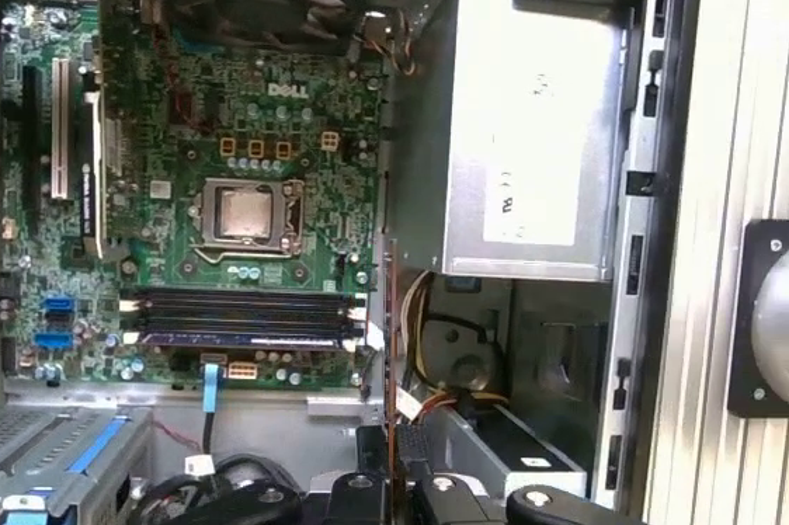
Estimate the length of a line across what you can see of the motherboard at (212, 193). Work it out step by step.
Actual span ≈ 24.5 cm
Endpoints: (3, 186), (376, 199)
Span in the image = √((376 − 3)² + (199 − 186)²) = 373 px
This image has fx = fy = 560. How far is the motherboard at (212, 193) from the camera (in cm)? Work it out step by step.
Depth = focal length × actual span / span in the image = 560 × 24.5 / 373 = 36.8 cm
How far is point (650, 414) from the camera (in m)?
0.253
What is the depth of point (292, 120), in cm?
37.2
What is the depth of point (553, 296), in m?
0.327
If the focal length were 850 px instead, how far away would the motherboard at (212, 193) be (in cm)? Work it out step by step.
Depth = focal length × actual span / span in the image = 850 × 24.5 / 373 = 55.8 cm
